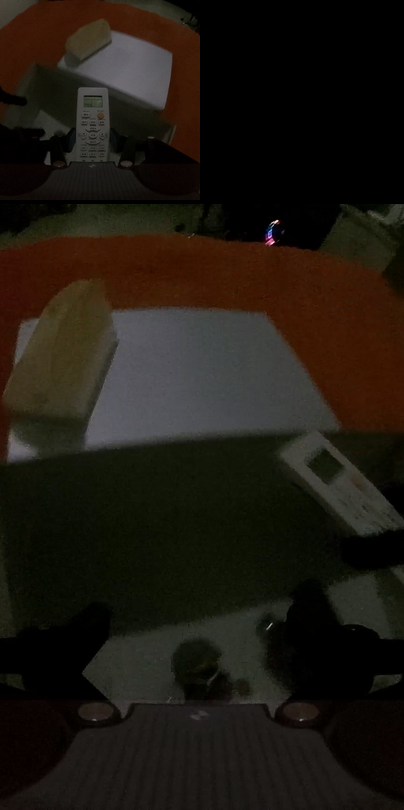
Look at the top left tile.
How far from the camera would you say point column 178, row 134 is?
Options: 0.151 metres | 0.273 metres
0.273 metres

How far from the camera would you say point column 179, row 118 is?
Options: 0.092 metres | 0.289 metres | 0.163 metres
0.289 metres

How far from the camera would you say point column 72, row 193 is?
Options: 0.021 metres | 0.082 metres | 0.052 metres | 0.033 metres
0.033 metres

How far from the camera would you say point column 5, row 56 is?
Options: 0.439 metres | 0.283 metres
0.439 metres

